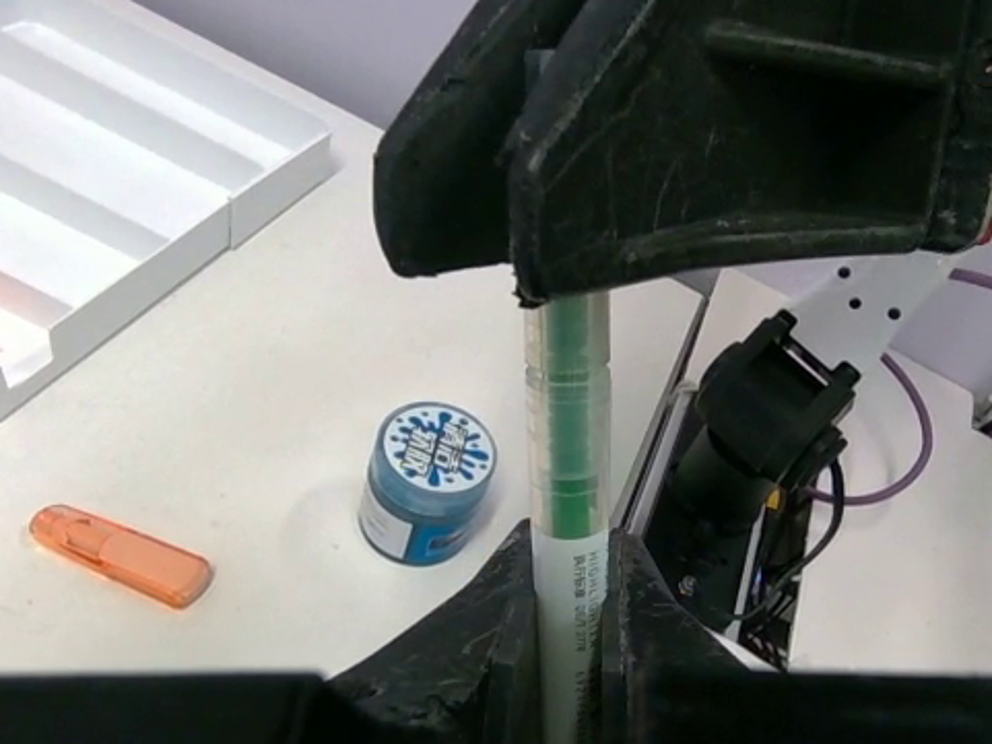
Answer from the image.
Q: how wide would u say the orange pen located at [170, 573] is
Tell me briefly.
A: 25 mm or so.
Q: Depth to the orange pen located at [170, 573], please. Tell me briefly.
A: About 391 mm.
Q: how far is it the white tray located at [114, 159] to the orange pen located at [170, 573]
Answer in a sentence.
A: It comes to 349 mm.
